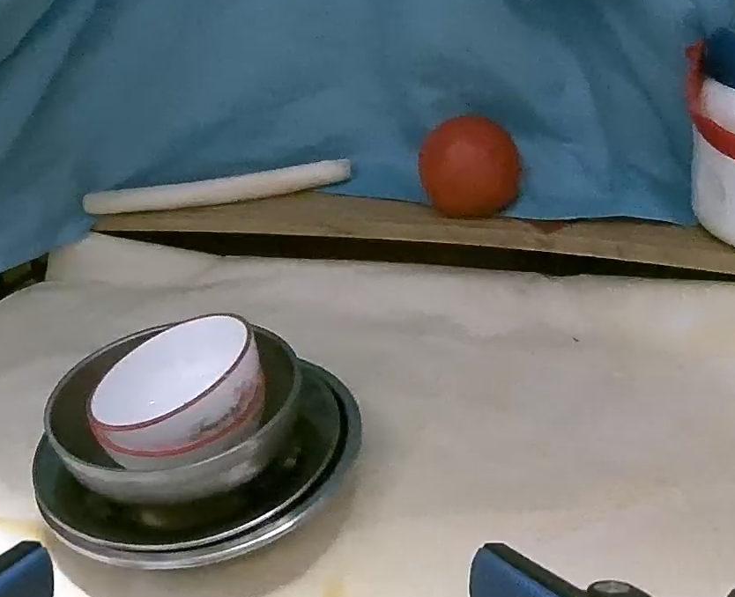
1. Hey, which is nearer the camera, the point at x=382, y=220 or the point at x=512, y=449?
the point at x=512, y=449
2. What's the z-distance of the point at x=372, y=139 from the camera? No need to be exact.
about 51 cm
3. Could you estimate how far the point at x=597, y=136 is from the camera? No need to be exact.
about 43 cm
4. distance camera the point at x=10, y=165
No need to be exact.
about 47 cm
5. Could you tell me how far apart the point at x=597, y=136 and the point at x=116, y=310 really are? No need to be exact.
about 39 cm
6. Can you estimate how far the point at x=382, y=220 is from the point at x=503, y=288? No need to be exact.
about 10 cm
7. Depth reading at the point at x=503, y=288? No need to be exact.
about 47 cm
